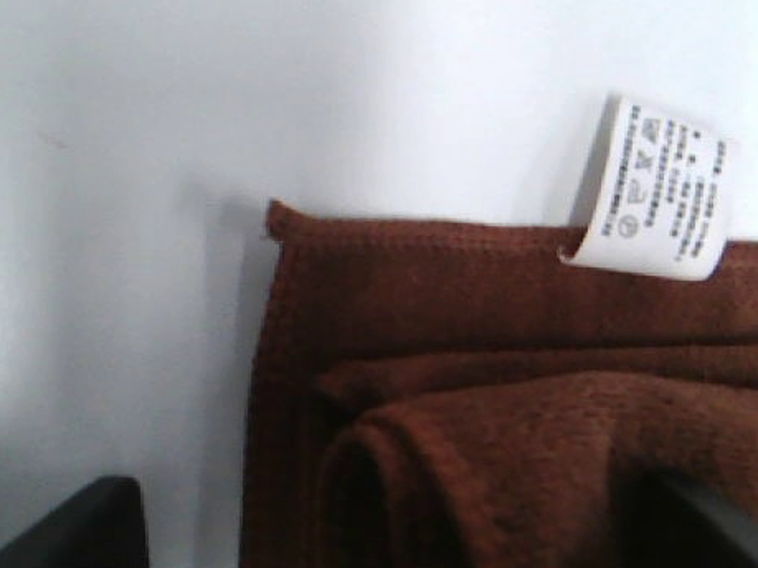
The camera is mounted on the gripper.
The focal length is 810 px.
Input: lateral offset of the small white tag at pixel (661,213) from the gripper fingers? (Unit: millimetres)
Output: Close to 51 millimetres right.
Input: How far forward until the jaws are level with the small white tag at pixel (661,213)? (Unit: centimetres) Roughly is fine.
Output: Roughly 4 centimetres.
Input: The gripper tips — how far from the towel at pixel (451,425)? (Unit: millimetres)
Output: Estimated at 23 millimetres.
